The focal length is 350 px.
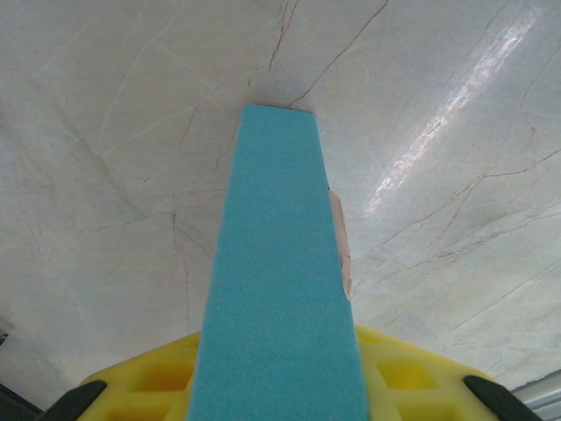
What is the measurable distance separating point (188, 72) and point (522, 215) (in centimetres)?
15.6

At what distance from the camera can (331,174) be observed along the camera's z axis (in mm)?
150

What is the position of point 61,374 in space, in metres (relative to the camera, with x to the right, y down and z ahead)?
(-0.205, 0.155, 0.326)

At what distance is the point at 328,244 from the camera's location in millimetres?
80

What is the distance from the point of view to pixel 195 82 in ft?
0.42

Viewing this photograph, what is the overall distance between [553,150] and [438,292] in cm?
9.6

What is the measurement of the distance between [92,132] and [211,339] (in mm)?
122

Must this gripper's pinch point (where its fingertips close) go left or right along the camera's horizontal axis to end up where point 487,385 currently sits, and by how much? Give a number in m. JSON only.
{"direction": "right", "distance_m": 0.036}

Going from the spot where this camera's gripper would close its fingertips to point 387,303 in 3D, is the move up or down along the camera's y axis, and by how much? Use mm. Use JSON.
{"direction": "down", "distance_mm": 20}

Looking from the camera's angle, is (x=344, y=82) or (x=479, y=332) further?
(x=479, y=332)

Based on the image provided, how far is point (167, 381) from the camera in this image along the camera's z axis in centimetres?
7.2

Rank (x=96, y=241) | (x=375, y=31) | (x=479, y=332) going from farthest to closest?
(x=479, y=332) > (x=96, y=241) > (x=375, y=31)

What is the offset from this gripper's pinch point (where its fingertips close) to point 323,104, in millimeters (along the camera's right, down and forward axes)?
(16, -75, 37)

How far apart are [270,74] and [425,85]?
55 millimetres

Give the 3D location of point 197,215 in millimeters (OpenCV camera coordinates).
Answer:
(-39, 2, 173)

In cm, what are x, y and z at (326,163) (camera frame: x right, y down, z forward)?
(2.1, -2.0, 14.6)

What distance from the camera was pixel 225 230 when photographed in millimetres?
79

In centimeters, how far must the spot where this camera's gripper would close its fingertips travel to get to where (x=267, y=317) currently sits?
3.2

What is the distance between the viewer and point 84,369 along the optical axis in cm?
31.5

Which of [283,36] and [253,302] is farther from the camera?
[283,36]

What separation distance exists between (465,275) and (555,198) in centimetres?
5.8

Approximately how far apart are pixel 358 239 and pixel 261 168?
0.09m

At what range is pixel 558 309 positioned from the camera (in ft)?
0.64

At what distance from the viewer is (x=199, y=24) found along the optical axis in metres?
0.12

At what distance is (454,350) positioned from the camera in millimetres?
235

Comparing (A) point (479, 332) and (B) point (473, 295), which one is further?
(A) point (479, 332)

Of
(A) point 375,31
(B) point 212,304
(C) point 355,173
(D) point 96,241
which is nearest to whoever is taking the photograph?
(B) point 212,304
